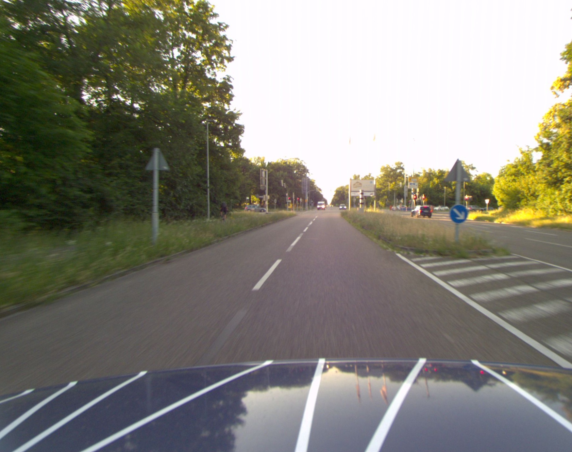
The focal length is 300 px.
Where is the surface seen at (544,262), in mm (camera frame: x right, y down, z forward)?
(7562, 1069, 7831)

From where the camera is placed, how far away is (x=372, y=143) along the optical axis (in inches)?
1427

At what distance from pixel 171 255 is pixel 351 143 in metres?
31.7

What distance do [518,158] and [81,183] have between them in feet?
173

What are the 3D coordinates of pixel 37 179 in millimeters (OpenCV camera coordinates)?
(-7830, -1524, 10596)

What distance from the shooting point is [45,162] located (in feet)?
36.5

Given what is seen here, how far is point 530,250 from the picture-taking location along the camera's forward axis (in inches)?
397

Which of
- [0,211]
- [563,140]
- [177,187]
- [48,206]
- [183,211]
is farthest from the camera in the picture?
[563,140]

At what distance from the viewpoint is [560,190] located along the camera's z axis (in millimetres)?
25499

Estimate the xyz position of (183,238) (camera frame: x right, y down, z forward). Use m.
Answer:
(-3.66, 0.44, 11.55)

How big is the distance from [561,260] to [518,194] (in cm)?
3637

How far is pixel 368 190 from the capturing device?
37.0 m

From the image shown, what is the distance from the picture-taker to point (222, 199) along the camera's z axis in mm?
30094

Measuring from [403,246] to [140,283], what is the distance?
764cm

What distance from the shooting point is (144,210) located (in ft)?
56.9

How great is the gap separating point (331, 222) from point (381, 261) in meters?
16.6

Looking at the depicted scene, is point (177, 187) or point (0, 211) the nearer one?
point (0, 211)

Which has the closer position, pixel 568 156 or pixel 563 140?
pixel 568 156

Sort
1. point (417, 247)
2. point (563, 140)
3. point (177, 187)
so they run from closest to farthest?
point (417, 247) < point (177, 187) < point (563, 140)

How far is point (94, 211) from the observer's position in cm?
1347

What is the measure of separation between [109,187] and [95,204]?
1.37m

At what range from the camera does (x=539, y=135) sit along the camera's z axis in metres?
29.7

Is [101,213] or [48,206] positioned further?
[101,213]
